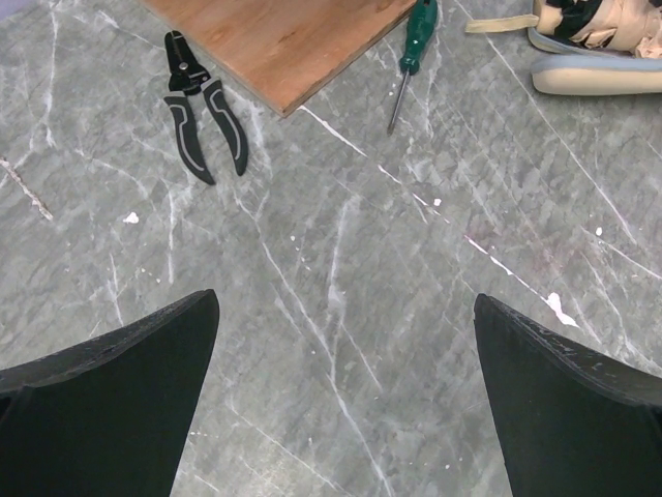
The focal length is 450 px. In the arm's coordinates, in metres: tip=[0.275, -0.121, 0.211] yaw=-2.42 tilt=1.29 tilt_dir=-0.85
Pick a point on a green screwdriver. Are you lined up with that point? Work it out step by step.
Green screwdriver: at (423, 30)
Where the gripper would land if lowered vertically: (349, 380)
Offset right in the image ~ 0.063 m
Offset up in the image ~ 0.328 m
Image right, in the arm's axes = (cos(yaw), sin(yaw)) = (cos(-2.42), sin(-2.42)) = (-0.751, -0.661)
Image up, in the arm's axes = (-sin(yaw), cos(yaw)) = (0.661, -0.751)
Move = offset right * image right + offset up * image up = 0.063 * (-0.751, -0.661) + 0.328 * (0.661, -0.751) = (0.169, -0.288) m
Goal = tip + move = (0.275, -0.121) + (0.169, -0.288) = (0.444, -0.409) m
Length of the move = sqrt(0.169**2 + (-0.288)**2) = 0.334 m
Lined up (within 0.02 m)? 0.334 >= 0.02, so no
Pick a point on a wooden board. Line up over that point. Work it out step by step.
Wooden board: at (282, 44)
Where the gripper would land if lowered vertically: (349, 380)
Offset right in the image ~ -0.073 m
Offset up in the image ~ 0.311 m
Image right, in the arm's axes = (cos(yaw), sin(yaw)) = (cos(-2.42), sin(-2.42)) = (-0.751, -0.661)
Image up, in the arm's axes = (-sin(yaw), cos(yaw)) = (0.661, -0.751)
Move = offset right * image right + offset up * image up = -0.073 * (-0.751, -0.661) + 0.311 * (0.661, -0.751) = (0.260, -0.185) m
Goal = tip + move = (0.275, -0.121) + (0.260, -0.185) = (0.535, -0.306) m
Length of the move = sqrt(0.260**2 + (-0.185)**2) = 0.319 m
Lined up before the move (within 0.02 m)? 0.319 >= 0.02, so no
